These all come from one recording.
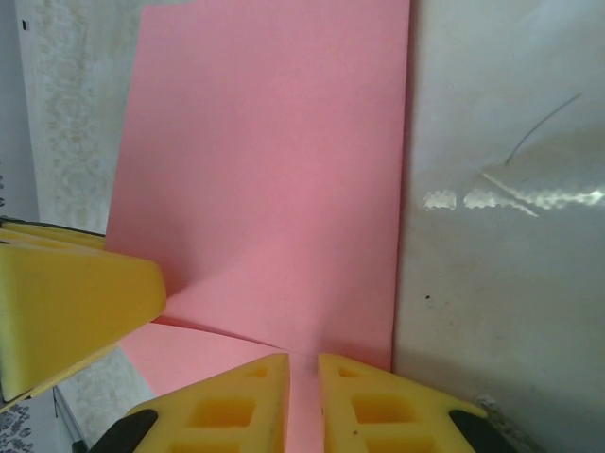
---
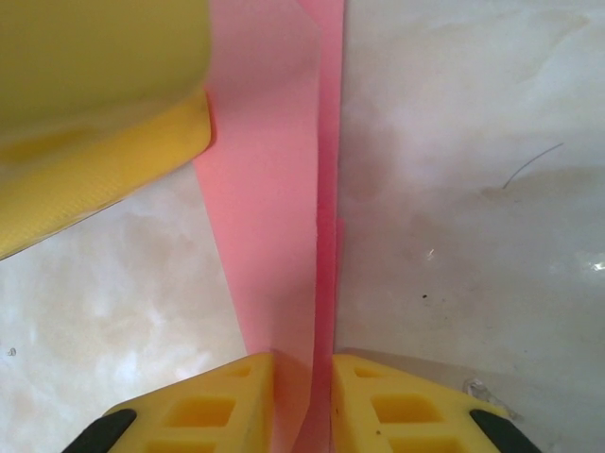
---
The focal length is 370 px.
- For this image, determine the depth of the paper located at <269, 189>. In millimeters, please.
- About 102 millimeters.
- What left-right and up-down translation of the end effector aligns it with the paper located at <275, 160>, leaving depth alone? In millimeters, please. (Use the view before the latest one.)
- 8 millimeters to the left and 46 millimeters up.
